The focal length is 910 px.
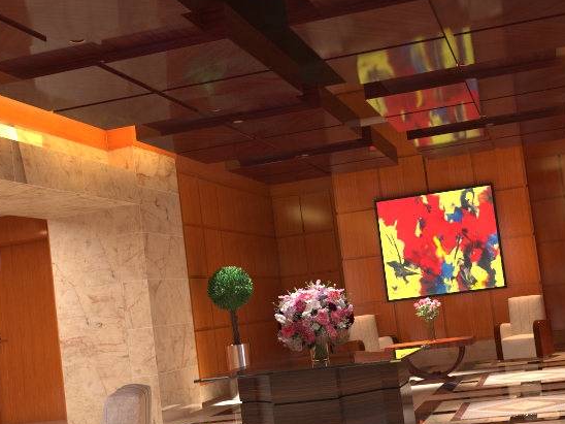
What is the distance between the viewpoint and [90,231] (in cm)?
1175

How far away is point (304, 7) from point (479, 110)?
480cm

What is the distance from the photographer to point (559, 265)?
16.7m

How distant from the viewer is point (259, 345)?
16291mm

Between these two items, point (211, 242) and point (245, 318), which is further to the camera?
point (245, 318)

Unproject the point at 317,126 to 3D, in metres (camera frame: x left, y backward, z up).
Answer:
(-0.41, -10.72, 1.00)

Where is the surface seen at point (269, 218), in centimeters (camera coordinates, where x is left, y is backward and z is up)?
(25, -1803, -12)

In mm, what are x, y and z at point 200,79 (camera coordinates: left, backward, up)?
(718, -8089, 1158)

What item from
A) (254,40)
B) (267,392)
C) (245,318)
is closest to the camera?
(267,392)

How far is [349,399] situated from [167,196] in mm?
6194

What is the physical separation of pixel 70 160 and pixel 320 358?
4147 millimetres

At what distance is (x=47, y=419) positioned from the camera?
536 inches

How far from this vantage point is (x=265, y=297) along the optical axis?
17031mm

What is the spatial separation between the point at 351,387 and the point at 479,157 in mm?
8894

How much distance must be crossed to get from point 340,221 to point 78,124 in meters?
5.84

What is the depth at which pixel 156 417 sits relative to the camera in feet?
37.1

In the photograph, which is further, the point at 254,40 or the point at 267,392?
the point at 254,40

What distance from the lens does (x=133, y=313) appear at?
11508 millimetres

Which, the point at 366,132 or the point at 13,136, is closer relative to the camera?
the point at 13,136

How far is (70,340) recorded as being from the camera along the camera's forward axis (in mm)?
11722

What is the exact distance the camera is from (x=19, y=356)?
1382 centimetres

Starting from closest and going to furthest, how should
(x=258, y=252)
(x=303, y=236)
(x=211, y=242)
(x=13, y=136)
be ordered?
1. (x=13, y=136)
2. (x=211, y=242)
3. (x=258, y=252)
4. (x=303, y=236)

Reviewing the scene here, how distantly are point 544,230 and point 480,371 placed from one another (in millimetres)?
4851
